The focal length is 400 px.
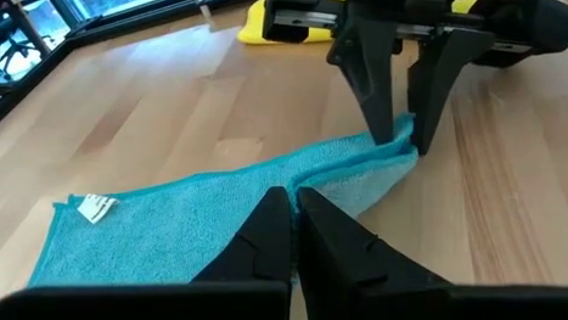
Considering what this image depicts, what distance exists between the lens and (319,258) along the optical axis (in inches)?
2.93

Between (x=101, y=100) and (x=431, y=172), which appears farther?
(x=101, y=100)

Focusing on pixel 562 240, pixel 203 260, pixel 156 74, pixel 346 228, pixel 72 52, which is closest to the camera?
pixel 346 228

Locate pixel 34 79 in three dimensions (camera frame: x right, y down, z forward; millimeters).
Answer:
(-425, -137, 632)

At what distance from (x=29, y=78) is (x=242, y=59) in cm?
42.3

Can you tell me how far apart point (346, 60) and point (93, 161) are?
28.1cm

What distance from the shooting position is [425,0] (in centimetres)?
24.9

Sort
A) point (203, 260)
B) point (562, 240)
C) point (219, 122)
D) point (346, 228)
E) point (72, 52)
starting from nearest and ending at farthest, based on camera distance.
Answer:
point (346, 228)
point (562, 240)
point (203, 260)
point (219, 122)
point (72, 52)

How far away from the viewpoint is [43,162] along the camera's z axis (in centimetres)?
42.7

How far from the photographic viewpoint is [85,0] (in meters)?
3.05

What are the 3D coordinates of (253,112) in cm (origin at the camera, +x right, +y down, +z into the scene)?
(-2.9, -4.4, 36.4)

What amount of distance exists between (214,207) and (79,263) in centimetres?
10.6

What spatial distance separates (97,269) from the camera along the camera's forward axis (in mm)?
269

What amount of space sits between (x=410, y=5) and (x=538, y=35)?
0.272 ft

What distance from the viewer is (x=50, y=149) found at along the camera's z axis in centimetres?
44.5

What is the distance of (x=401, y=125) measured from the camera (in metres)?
0.27

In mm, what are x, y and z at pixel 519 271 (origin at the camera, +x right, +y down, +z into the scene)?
(111, 53, 196)

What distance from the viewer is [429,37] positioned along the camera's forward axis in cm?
26.4

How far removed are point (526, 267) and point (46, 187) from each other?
0.40 metres

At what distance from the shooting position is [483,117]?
0.27 m

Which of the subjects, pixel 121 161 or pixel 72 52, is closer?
pixel 121 161

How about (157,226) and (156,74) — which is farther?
(156,74)

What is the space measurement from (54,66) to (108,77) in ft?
0.67
